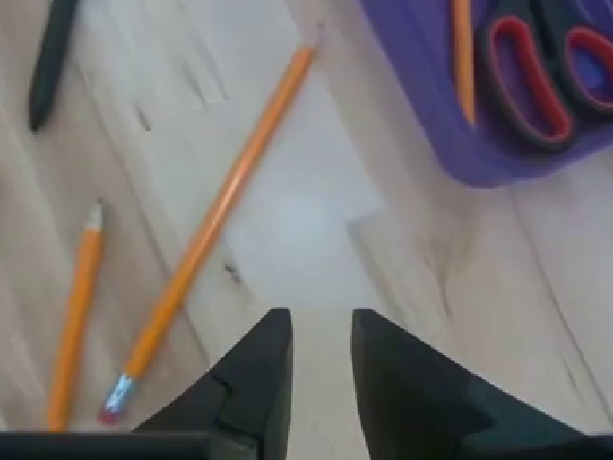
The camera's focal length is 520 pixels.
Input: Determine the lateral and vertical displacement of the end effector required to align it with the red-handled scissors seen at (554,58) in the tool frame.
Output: 11.9 cm to the right and 5.1 cm up
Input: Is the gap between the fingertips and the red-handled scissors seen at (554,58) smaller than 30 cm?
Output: yes
